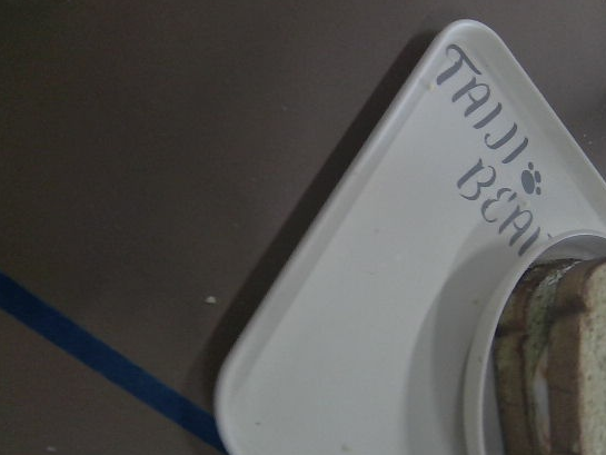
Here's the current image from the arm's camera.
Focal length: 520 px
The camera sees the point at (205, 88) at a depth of 22 cm.
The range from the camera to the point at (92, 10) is 20 cm.
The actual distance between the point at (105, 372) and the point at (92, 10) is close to 14 cm.
